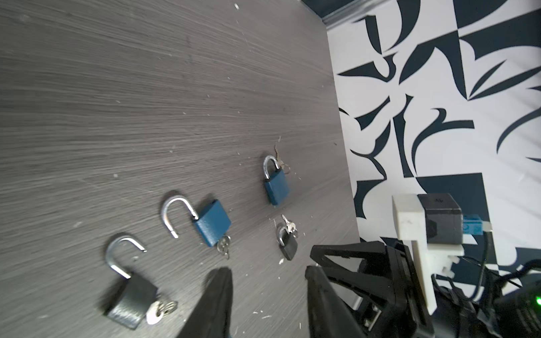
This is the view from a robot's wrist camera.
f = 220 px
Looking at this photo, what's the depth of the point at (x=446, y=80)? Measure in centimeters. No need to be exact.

It's about 56 centimeters away.

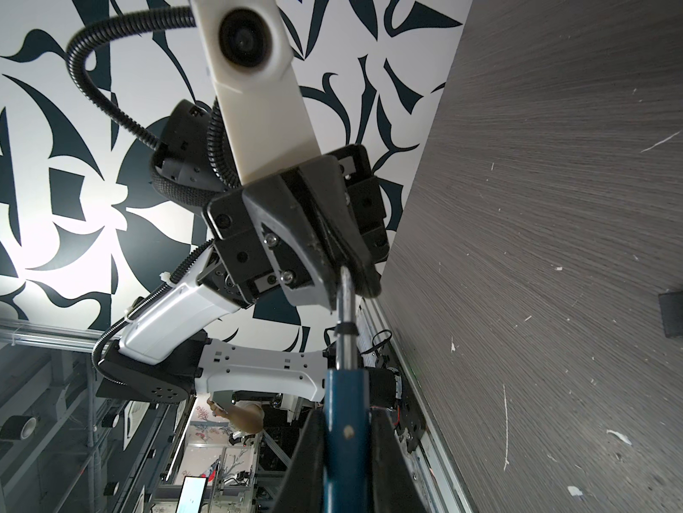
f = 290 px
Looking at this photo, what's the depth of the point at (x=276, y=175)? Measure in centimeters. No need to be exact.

It's about 14 centimeters away.

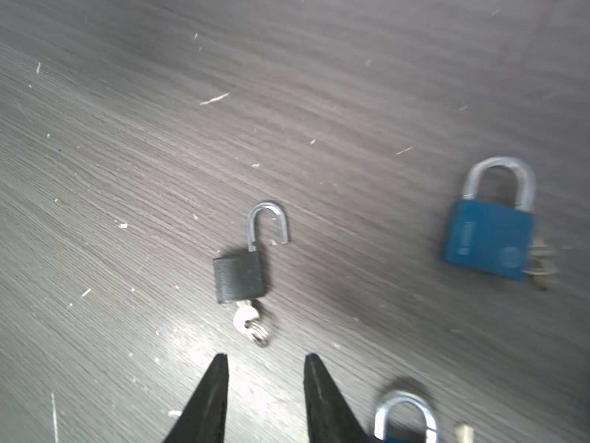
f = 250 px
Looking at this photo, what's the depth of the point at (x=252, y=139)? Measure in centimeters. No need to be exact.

It's about 18 centimeters away.

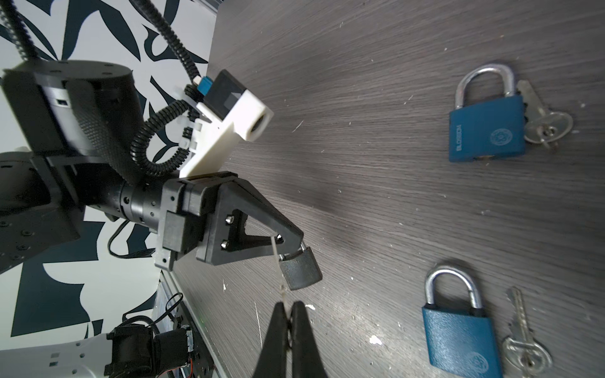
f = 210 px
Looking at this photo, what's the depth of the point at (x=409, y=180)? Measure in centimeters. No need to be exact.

It's about 18 centimeters away.

